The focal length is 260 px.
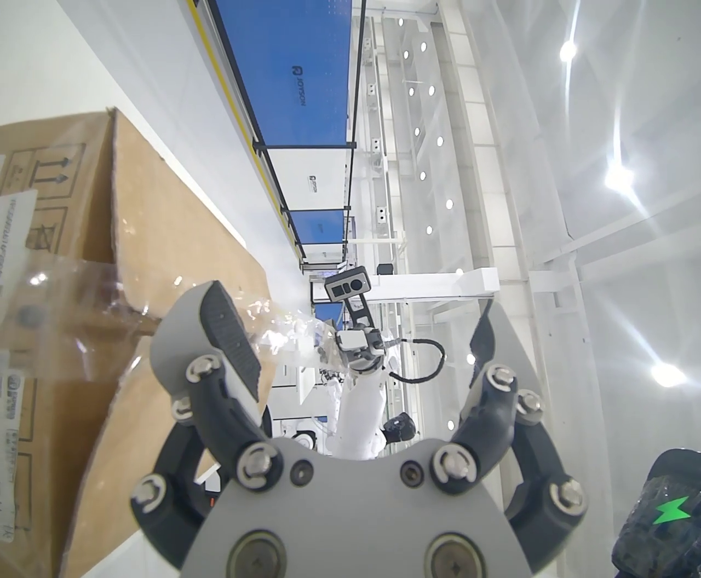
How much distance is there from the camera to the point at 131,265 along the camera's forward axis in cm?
13.2

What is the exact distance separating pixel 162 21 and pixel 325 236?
408.5cm

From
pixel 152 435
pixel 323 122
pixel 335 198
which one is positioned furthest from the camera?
pixel 335 198

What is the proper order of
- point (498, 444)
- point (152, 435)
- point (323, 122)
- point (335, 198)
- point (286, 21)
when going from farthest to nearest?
1. point (335, 198)
2. point (323, 122)
3. point (286, 21)
4. point (152, 435)
5. point (498, 444)

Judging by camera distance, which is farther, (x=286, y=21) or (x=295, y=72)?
(x=295, y=72)

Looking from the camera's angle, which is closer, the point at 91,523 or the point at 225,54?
the point at 91,523

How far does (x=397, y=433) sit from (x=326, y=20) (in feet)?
10.148

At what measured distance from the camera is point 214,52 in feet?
6.094

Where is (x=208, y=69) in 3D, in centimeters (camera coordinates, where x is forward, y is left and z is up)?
(180.2, 109.3, 159.5)

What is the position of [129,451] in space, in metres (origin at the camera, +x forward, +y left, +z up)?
(0.140, 0.131, -0.093)

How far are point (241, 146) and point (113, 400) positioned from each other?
296.8cm

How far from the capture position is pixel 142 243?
0.469ft

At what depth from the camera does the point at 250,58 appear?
1971 millimetres

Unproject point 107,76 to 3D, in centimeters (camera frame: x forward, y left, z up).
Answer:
(29.9, 32.0, 27.0)

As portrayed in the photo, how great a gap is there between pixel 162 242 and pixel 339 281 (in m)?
0.254

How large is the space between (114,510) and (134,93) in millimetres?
1726

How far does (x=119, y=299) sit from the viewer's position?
12.4 centimetres

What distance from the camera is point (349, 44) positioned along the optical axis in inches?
75.80

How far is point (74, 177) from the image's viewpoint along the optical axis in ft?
0.401

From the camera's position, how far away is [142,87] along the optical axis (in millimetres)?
1189

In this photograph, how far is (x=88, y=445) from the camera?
11.4cm

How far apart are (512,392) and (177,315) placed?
9.9cm

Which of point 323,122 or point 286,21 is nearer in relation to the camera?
point 286,21
